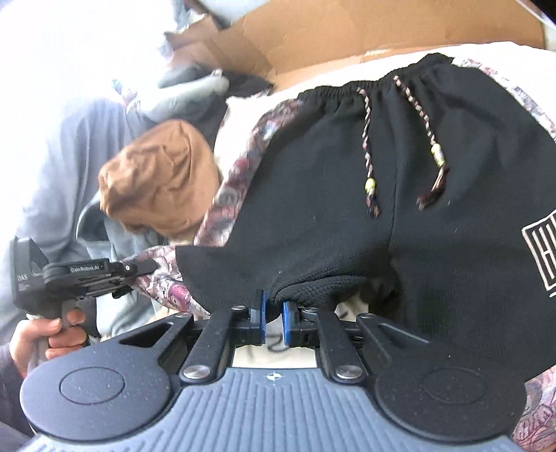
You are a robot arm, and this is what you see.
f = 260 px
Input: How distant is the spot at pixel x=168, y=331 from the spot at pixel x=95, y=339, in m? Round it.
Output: The distance is about 0.70m.
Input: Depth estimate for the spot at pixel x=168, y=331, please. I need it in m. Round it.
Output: 0.08m or so.
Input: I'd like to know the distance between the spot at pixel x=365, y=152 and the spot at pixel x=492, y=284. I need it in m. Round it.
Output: Approximately 0.22m.
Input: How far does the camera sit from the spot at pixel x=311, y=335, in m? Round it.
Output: 0.09m.
